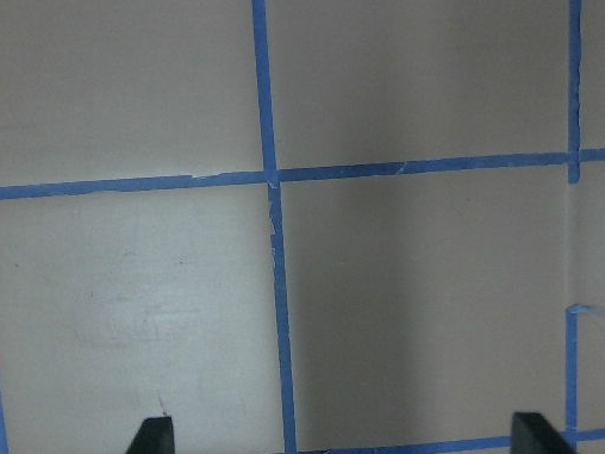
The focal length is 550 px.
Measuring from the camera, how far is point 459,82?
1.428 ft

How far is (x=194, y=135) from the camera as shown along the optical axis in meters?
0.433

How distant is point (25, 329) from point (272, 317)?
0.201 m

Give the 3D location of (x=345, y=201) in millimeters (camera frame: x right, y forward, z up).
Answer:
(35, 444, 20)

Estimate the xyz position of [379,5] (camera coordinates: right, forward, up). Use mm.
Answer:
(59, 426, 170)

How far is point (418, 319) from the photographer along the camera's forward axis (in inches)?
18.08

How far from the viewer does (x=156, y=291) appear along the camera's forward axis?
44.8 cm

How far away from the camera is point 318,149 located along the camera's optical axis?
1.438 ft

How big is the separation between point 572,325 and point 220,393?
29.9cm

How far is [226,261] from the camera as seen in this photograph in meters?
0.447

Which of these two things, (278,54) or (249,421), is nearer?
(278,54)

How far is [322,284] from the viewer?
1.484 feet

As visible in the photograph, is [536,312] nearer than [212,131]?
No

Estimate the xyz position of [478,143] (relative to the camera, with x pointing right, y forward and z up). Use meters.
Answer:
(0.140, 0.442, 0.066)

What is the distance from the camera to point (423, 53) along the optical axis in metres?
0.432

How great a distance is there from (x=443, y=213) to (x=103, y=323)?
0.291m

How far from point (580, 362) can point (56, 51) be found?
1.621ft

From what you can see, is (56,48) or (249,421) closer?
(56,48)

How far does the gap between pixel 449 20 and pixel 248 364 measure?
31.8cm

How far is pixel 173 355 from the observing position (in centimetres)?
45.5

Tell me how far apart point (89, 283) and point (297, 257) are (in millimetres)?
169
